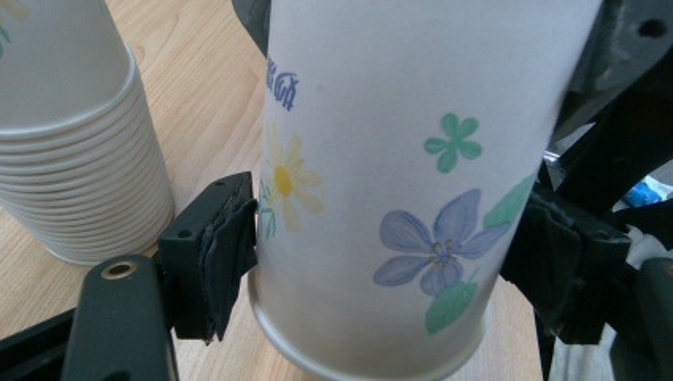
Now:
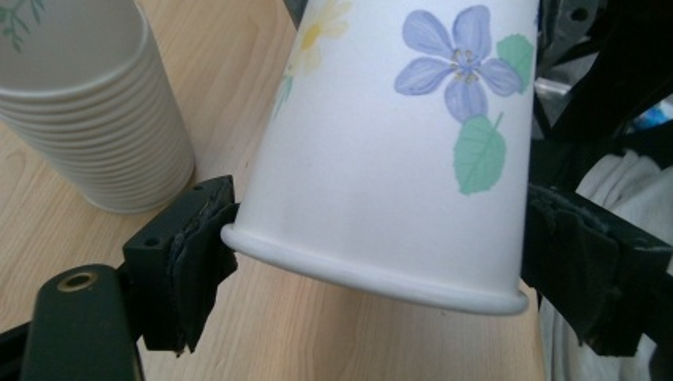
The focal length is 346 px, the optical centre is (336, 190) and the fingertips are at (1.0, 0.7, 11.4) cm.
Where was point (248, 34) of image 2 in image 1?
[247, 84]
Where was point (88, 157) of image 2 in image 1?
[52, 203]
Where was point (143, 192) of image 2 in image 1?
[111, 243]
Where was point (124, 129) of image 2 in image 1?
[98, 173]
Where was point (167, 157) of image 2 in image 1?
[142, 206]
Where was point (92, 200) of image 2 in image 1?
[51, 249]
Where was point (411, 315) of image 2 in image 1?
out of view
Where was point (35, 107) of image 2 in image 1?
out of view
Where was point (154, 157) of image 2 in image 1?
[128, 205]
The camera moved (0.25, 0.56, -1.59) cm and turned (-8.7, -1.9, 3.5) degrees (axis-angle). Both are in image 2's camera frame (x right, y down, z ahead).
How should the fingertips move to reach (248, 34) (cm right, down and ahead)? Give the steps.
Match in image 1: (247, 84)
Lens distortion: small
With the camera's turn undone = (247, 84) rotated by (8.7, 1.9, -3.5) degrees = (246, 30)
Disparity in y = 30 - 34 = -4 px, too small to triangulate
Depth by eye ≈ 30.5 cm
Right of the camera ≈ -7.8 cm
Down from the camera ≈ -13.9 cm
From the fingertips = (right, down, depth) - fingertips = (-7.8, -13.9, 30.5) - (1.0, 0.7, 11.4) = (-8.8, -14.6, 19.1) cm
Between the fingers? no
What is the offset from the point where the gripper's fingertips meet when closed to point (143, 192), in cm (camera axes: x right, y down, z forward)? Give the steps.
Match in image 1: (111, 243)
Lens distortion: small, but the parallax is too slight for a reliable depth
Depth by eye ≈ 20.0 cm
Right of the camera = (x - centre x) * depth / focal length = (143 - 336) * 20.0 / 346 = -11.2 cm
Down from the camera = (y - centre y) * depth / focal length = (192 - 190) * 20.0 / 346 = 0.1 cm
From the fingertips = (right, down, depth) - fingertips = (-11.2, 0.1, 20.0) - (1.0, 0.7, 11.4) = (-12.2, -0.6, 8.6) cm
Between the fingers? no
